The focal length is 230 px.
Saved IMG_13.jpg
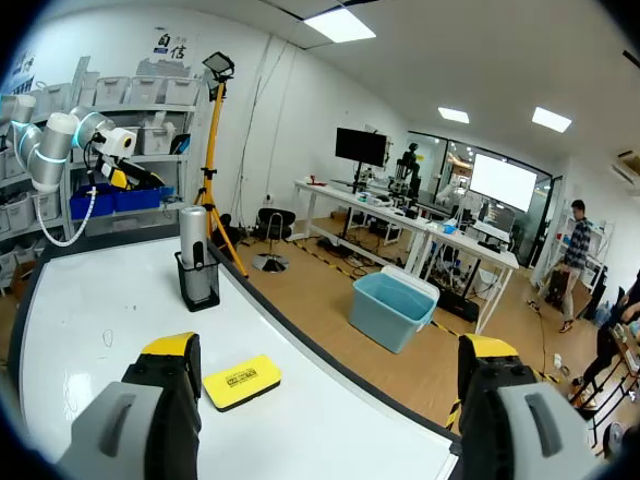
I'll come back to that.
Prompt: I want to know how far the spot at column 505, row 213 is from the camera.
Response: The depth is 1.54 m.

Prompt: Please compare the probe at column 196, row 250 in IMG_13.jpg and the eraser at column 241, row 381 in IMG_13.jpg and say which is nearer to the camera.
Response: Should be the eraser.

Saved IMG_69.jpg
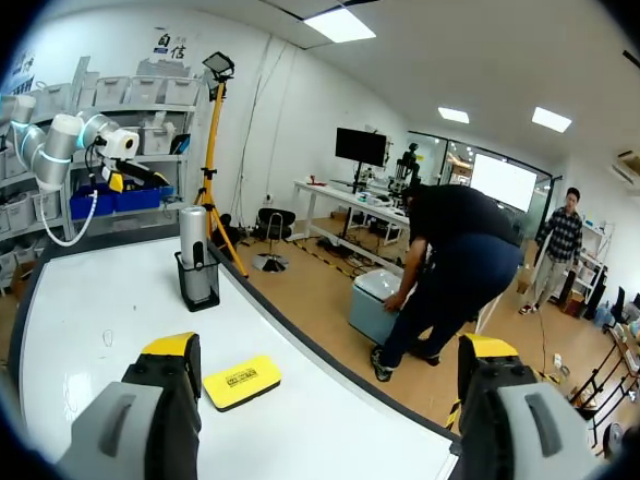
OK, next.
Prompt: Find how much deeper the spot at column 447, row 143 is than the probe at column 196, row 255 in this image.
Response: By about 4.26 m.

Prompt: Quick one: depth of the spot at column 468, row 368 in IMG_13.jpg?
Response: I'd estimate 0.06 m.

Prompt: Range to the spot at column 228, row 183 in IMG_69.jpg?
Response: Somewhere near 2.53 m.

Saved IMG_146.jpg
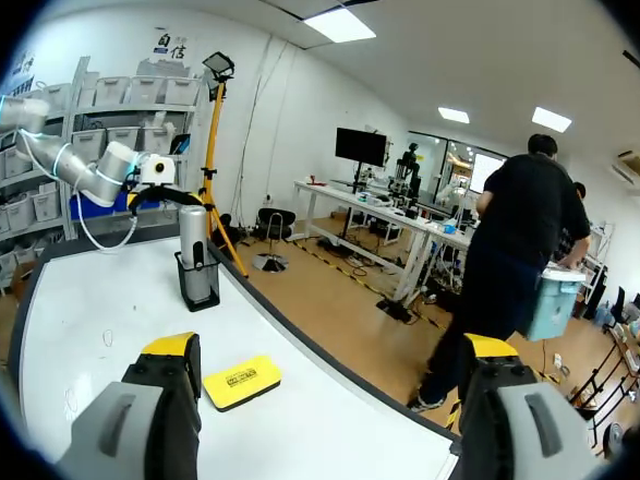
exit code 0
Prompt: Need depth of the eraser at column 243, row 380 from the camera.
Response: 0.25 m from the camera.

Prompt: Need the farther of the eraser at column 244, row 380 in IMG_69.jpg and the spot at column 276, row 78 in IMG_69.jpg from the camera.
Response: That would be the spot at column 276, row 78 in IMG_69.jpg.

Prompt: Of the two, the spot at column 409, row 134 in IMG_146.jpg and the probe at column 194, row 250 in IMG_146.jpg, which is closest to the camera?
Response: That would be the probe at column 194, row 250 in IMG_146.jpg.

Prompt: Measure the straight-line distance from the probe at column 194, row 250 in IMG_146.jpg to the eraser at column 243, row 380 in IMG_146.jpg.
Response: Roughly 0.24 m.

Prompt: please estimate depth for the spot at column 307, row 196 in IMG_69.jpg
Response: Its depth is about 3.47 m.

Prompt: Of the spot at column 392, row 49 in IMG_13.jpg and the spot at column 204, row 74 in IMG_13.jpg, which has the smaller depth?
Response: The spot at column 204, row 74 in IMG_13.jpg is nearer.

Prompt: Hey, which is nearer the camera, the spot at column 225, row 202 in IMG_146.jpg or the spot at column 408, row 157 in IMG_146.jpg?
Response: The spot at column 225, row 202 in IMG_146.jpg is closer to the camera.

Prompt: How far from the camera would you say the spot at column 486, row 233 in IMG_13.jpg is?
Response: That's 1.49 m.

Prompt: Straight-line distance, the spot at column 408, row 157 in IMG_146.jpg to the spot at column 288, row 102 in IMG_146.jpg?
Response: That's roughly 2.18 m.

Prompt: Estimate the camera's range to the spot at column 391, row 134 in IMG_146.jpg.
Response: I'd estimate 4.67 m.

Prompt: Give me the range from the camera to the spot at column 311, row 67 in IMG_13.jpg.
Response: 2.64 m.

